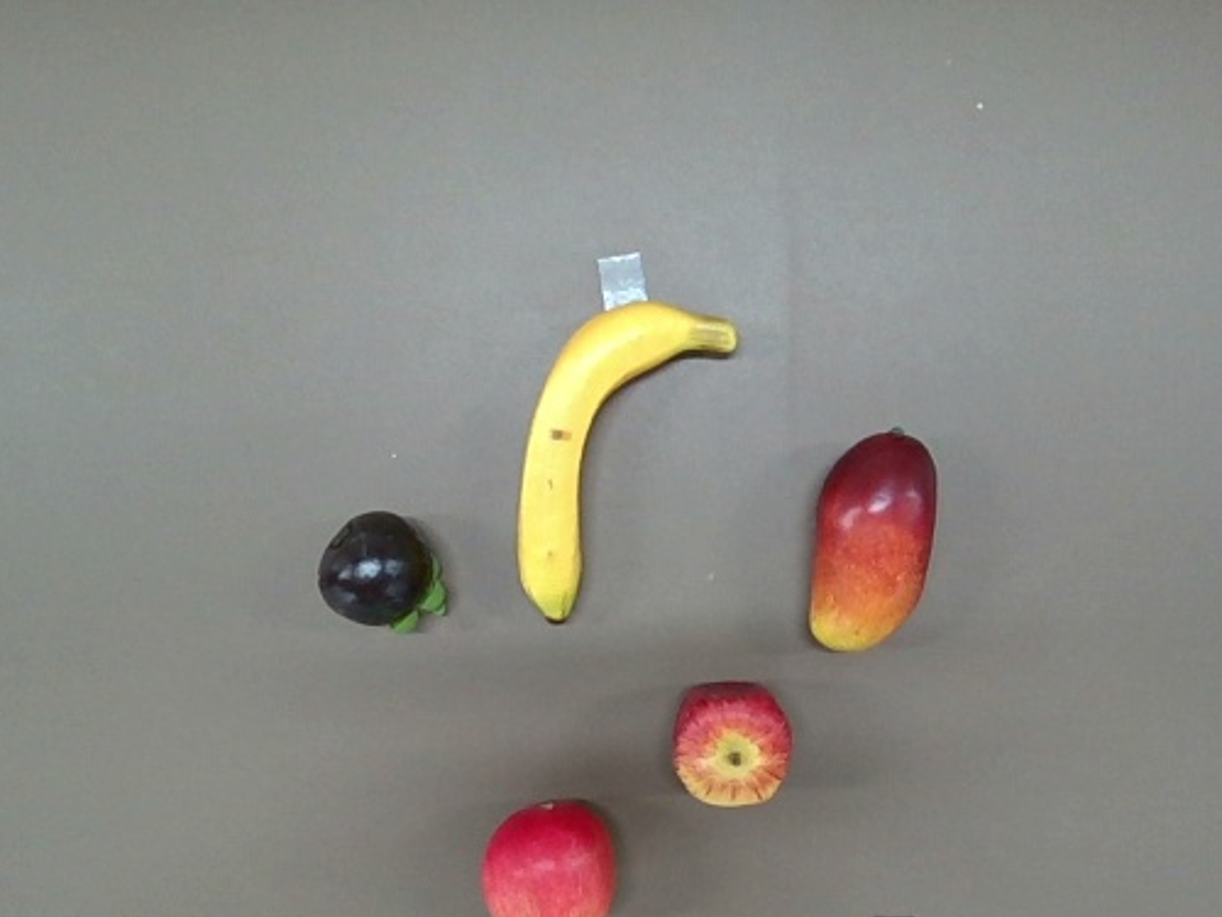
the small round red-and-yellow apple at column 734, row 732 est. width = 2.4 in.
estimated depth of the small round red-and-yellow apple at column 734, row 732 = 19.8 in.
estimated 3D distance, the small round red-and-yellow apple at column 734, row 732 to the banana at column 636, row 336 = 8.5 in.
